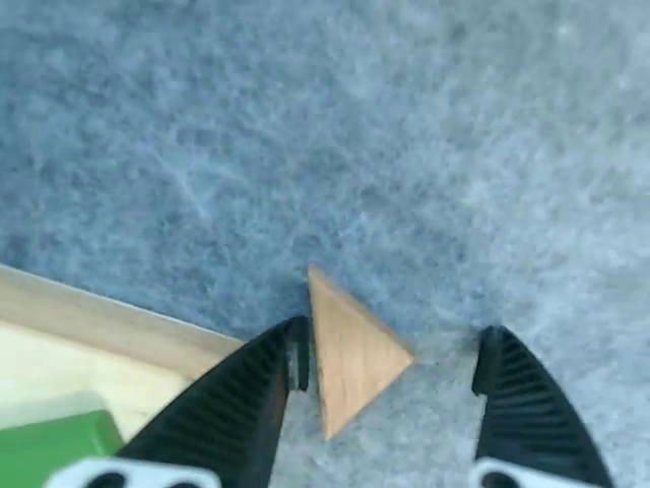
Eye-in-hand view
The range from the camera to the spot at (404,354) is 11.6 cm.
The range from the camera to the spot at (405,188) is 10.9 cm.
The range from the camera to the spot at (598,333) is 12.0 cm.
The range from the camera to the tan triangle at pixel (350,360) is 11.3 cm.
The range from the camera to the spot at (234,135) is 10.6 cm.
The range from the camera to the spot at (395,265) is 11.5 cm.
